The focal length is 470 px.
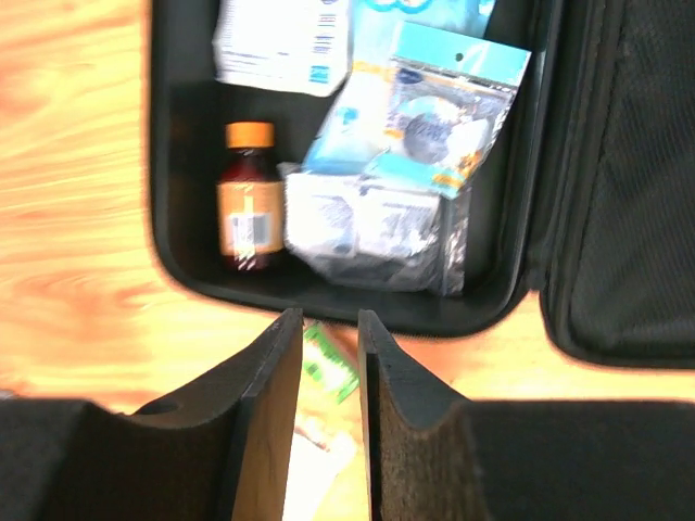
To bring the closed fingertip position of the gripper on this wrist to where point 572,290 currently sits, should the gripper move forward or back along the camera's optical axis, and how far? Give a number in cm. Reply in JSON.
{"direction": "forward", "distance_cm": 8.4}

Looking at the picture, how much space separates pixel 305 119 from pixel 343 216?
73 millimetres

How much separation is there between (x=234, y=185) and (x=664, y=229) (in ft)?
0.818

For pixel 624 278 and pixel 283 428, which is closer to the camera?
pixel 283 428

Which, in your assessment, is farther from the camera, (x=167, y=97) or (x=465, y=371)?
(x=465, y=371)

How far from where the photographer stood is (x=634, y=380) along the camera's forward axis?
0.314m

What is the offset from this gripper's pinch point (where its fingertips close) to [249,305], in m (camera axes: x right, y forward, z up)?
(-0.054, 0.135, -0.009)

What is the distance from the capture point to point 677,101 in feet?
0.711

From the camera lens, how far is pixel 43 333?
0.440 meters

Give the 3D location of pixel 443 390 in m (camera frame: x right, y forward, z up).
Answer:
(0.017, 0.082, -0.023)

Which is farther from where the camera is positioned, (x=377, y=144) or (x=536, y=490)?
(x=377, y=144)

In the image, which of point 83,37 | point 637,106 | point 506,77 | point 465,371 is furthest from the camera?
point 83,37

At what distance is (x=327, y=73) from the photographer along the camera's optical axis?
29.9cm

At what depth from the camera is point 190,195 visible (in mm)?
309

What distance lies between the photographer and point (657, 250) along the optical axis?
0.236 metres

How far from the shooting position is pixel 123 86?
375mm

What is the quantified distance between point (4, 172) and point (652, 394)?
21.82 inches

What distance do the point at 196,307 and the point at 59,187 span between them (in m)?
0.164

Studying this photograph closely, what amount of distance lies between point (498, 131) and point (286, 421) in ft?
0.757

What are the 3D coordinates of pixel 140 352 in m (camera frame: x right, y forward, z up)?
(-0.185, 0.416, -0.082)

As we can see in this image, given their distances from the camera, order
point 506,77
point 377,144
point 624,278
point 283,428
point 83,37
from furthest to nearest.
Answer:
1. point 83,37
2. point 377,144
3. point 506,77
4. point 624,278
5. point 283,428

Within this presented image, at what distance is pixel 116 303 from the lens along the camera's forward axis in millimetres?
413

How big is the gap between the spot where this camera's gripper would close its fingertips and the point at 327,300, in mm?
139

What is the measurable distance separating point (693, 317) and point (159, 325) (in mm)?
384

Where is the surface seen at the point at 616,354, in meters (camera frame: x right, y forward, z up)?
(0.144, 0.248, -0.050)

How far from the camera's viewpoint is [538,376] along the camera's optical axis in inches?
13.03

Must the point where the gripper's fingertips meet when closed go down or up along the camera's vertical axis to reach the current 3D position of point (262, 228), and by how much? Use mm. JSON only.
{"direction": "up", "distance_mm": 40}
